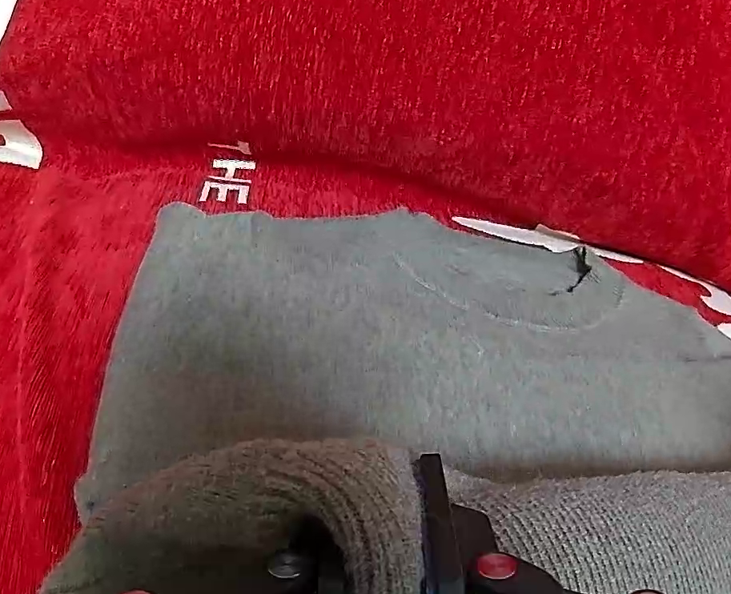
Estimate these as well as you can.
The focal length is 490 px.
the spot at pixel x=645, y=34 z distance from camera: 0.247 meters
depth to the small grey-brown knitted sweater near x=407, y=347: 0.244 meters
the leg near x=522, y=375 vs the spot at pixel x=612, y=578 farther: Not in this picture
